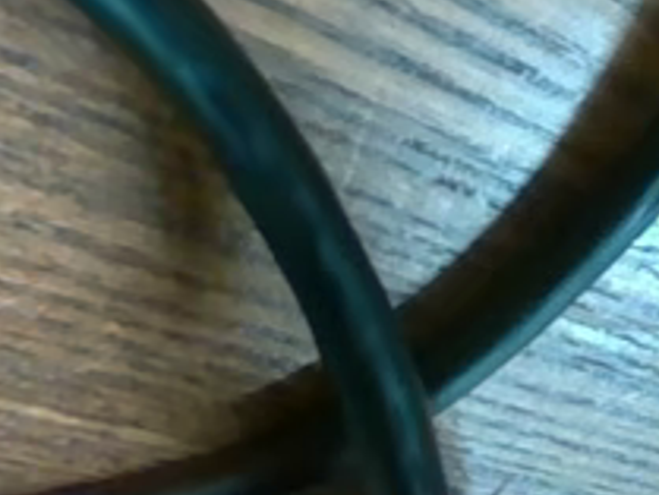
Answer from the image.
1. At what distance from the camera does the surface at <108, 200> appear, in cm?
Approximately 7.3 centimetres.
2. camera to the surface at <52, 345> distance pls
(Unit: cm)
Around 7.7 centimetres.
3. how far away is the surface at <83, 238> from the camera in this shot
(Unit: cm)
7.4 centimetres.
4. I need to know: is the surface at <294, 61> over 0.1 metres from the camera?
No
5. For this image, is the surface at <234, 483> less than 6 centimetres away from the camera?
No
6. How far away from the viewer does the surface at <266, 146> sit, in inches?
Roughly 2.7 inches.
